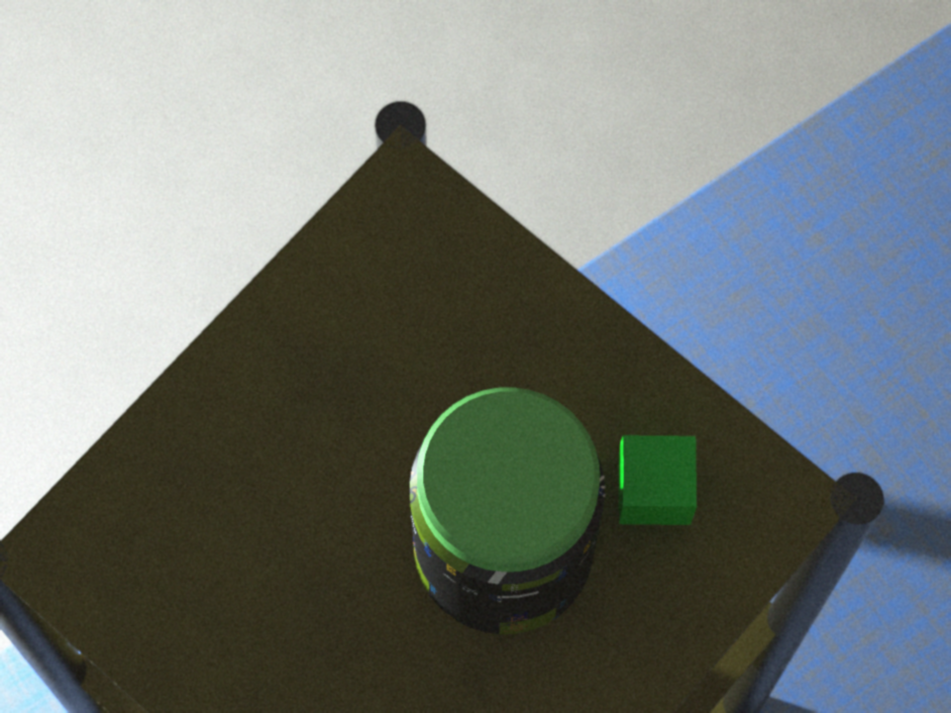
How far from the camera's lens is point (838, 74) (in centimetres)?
217.7

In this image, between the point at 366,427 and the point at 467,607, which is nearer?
the point at 467,607

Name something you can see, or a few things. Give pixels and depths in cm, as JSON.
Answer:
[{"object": "jar", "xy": [506, 510], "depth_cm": 85.4}]

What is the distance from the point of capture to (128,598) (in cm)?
95.3

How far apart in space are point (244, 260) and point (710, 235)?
2.432ft

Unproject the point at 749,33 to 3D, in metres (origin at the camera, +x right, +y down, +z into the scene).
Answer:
(0.231, -0.273, 2.188)

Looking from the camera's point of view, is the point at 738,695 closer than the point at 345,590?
No

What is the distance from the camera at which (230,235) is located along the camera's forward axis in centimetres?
213.0

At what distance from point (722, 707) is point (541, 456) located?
537 mm

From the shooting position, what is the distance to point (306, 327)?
3.234 feet

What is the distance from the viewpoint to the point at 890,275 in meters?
1.45

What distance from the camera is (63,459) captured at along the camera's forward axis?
2.07 m

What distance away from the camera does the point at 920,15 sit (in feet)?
7.20

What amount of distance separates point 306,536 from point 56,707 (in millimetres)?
456

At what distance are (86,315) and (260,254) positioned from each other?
0.15 m

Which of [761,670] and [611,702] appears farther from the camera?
[761,670]

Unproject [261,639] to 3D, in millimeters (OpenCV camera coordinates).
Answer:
(-78, 103, 948)

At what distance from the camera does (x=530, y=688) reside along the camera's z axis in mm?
943
